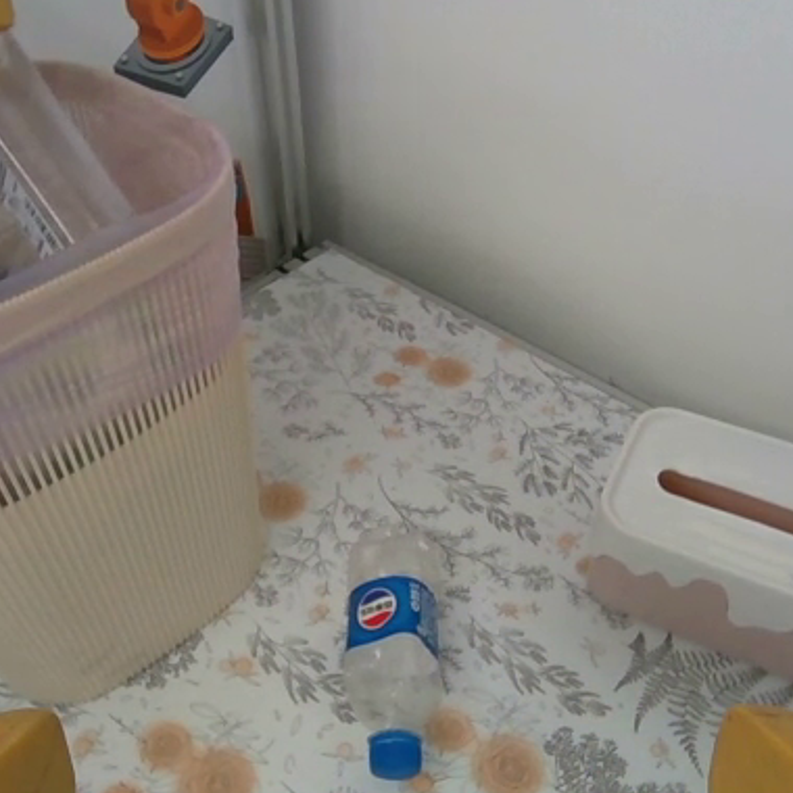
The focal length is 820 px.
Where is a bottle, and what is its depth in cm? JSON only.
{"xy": [391, 662], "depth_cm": 47.9}
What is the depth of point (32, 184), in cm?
37.4
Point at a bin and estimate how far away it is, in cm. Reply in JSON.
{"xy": [42, 451], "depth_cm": 37.0}
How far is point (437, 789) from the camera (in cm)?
48.0
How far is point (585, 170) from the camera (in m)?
0.674
